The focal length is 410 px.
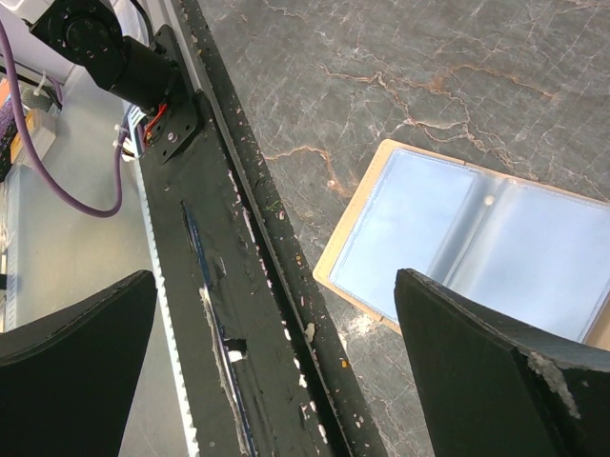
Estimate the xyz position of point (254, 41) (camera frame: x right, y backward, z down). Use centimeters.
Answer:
(-5.0, -39.5, -18.1)

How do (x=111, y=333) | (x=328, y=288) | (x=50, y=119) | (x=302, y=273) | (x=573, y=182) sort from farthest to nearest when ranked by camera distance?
1. (x=50, y=119)
2. (x=302, y=273)
3. (x=328, y=288)
4. (x=573, y=182)
5. (x=111, y=333)

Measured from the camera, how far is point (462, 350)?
0.319ft

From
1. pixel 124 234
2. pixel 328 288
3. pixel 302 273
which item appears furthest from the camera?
pixel 124 234

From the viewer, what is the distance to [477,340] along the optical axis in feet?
0.297

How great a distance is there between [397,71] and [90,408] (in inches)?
10.57

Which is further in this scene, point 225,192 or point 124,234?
point 124,234

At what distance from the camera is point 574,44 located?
0.223 meters

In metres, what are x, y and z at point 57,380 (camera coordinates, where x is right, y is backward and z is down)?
(-0.050, -0.080, 0.031)

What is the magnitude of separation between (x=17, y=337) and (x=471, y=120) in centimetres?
24.3

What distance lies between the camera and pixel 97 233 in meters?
0.497

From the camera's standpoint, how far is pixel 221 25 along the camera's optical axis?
440mm

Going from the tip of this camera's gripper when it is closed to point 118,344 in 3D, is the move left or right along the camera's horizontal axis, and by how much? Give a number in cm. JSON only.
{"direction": "left", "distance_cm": 4.1}

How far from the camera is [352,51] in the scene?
31.5 centimetres

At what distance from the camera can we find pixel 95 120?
0.585 meters

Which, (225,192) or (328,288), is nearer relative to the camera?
(328,288)

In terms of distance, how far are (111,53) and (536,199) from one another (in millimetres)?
374

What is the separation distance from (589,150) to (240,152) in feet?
0.856

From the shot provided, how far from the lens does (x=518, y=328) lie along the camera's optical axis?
0.300 feet

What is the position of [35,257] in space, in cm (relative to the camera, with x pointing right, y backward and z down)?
(-41.8, -60.8, 4.5)

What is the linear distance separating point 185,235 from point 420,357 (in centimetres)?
29.6

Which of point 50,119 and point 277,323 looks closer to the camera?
point 277,323

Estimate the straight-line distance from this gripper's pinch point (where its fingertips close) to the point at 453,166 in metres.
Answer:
0.137

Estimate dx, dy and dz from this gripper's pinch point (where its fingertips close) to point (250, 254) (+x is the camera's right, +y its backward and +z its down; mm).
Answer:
(-33, -179, 3)

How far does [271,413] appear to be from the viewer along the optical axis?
279 millimetres

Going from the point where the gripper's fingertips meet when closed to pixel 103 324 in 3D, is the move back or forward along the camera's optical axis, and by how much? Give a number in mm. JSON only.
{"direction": "back", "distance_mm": 48}

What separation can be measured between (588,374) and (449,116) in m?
0.219
